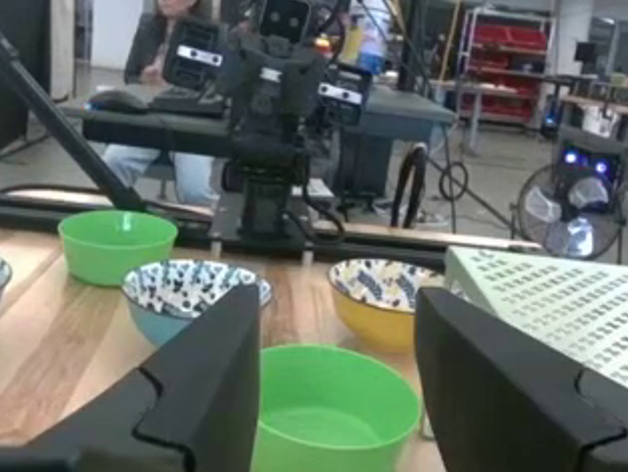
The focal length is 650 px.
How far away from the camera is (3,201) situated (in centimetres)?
78.6

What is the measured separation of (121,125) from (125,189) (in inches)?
22.30

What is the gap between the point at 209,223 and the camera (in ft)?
2.61

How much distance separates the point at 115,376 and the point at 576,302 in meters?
0.32

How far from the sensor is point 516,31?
4715 mm

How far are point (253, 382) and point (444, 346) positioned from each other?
2.7 centimetres

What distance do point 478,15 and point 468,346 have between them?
196.21 inches

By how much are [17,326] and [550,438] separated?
1.750 ft

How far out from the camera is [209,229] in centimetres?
77.0

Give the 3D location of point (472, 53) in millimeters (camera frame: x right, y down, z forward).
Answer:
(1153, -1341, 4777)

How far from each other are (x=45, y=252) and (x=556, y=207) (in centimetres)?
348.8

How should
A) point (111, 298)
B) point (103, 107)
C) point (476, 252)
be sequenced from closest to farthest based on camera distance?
point (476, 252)
point (111, 298)
point (103, 107)

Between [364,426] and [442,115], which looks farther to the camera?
[442,115]

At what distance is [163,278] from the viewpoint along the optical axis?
1.829 ft

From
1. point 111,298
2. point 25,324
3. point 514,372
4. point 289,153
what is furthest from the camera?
point 289,153

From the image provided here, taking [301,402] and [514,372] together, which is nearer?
[514,372]

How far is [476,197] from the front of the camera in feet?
12.34

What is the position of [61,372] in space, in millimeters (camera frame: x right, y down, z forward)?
(-185, 99, 470)

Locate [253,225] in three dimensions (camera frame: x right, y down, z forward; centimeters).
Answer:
(-7.2, -1.3, 77.1)

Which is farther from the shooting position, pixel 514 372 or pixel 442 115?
pixel 442 115

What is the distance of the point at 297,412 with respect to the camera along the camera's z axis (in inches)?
18.06

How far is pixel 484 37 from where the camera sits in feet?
15.54

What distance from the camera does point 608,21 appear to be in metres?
4.74
